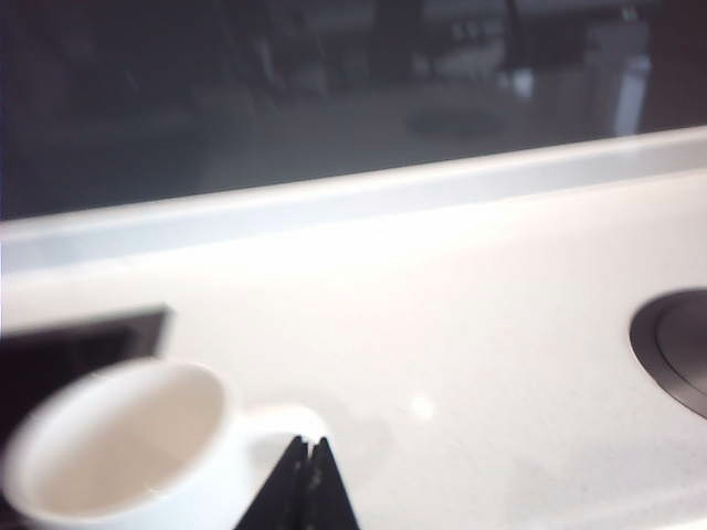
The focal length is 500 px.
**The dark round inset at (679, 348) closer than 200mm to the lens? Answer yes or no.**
No.

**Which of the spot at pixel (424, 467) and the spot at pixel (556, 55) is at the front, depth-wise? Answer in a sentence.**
In the depth comparison of the spot at pixel (424, 467) and the spot at pixel (556, 55), the closer one is the spot at pixel (424, 467).

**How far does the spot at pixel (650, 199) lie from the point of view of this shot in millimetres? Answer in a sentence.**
From where the picture was taken, the spot at pixel (650, 199) is about 575mm away.

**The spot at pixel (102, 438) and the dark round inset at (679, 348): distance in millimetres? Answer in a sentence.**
The 3D distance between the spot at pixel (102, 438) and the dark round inset at (679, 348) comes to 362mm.

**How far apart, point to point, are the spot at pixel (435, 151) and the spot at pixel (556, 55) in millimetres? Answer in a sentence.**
The Euclidean distance from the spot at pixel (435, 151) to the spot at pixel (556, 55) measures 162mm.

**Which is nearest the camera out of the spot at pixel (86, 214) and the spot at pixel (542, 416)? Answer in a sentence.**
Comparing how far the spot at pixel (86, 214) and the spot at pixel (542, 416) are from the camera, the nearer is the spot at pixel (542, 416).

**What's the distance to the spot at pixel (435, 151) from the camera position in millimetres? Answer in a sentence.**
From where the picture was taken, the spot at pixel (435, 151) is about 568mm away.

